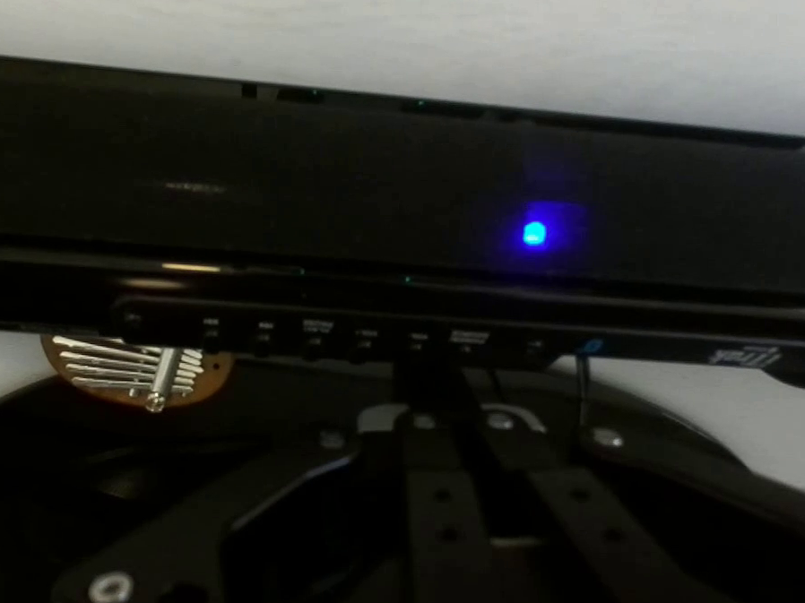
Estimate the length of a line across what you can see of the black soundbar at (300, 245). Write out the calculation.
Physical size: about 7.3 cm
Edges: (290, 352), (316, 89)
Size in the image = sqrt((316 - 290)^2 + (352 - 89)^2) = 264 px
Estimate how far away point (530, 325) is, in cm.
16.3
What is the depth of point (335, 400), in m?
0.27
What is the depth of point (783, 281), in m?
0.17
